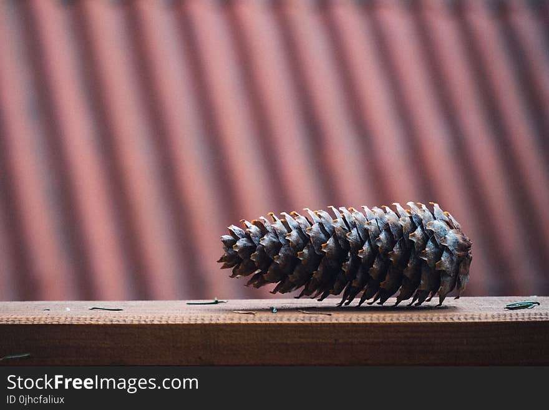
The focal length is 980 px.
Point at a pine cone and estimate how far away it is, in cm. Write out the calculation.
Pixel: (354, 253)
Edges: (225, 251), (470, 254)
Span in the image = √((470 - 225)² + (254 - 251)²) = 245 px
True span ≈ 8.8 cm
Depth = focal length × true span / span in the image = 980 × 8.8 / 245 = 35.2 cm
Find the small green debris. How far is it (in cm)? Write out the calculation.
Pixel: (209, 302)
Edges: (186, 303), (228, 301)
Span in the image = √((228 - 186)² + (303 - 301)²) = 42 px
True span ≈ 1.7 cm
Depth = focal length × true span / span in the image = 980 × 1.7 / 42 = 39.7 cm
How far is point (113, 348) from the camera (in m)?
0.320
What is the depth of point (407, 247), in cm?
34.9
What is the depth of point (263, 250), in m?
0.352
